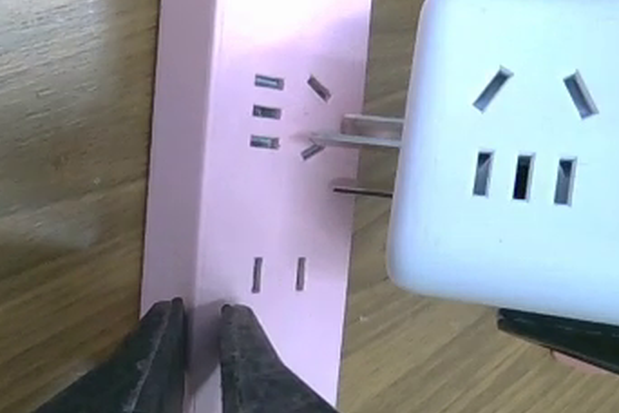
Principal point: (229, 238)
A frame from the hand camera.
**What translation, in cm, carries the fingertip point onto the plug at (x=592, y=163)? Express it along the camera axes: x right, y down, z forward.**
(6.3, -2.8, -3.9)

